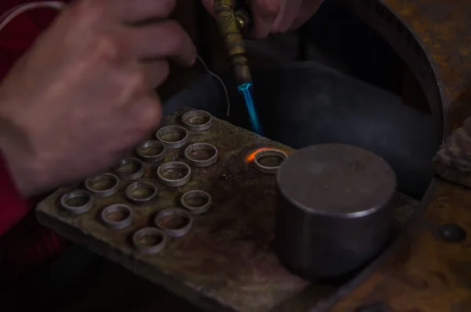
To fit around the metal cylinder at (333, 210), the fingers should spread 3 in.
